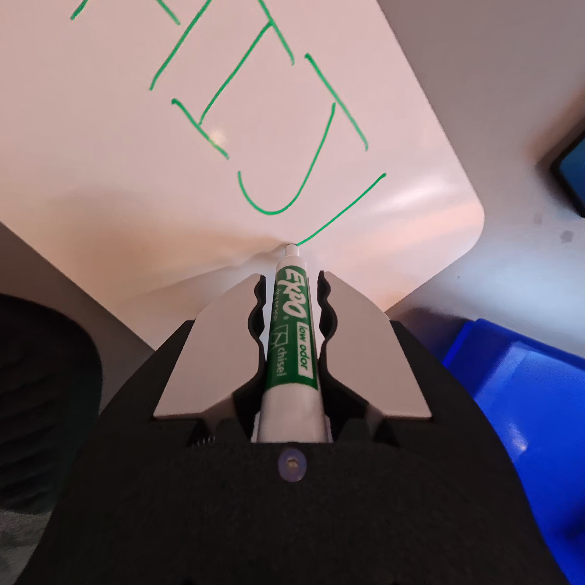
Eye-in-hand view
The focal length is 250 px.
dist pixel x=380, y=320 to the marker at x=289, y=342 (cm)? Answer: 3.7
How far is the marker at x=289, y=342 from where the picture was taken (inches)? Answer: 3.2
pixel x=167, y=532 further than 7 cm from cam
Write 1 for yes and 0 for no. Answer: 0
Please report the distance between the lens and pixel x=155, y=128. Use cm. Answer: 13.4
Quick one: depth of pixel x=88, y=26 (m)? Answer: 0.119
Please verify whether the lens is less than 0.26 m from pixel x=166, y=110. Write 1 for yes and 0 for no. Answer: 1
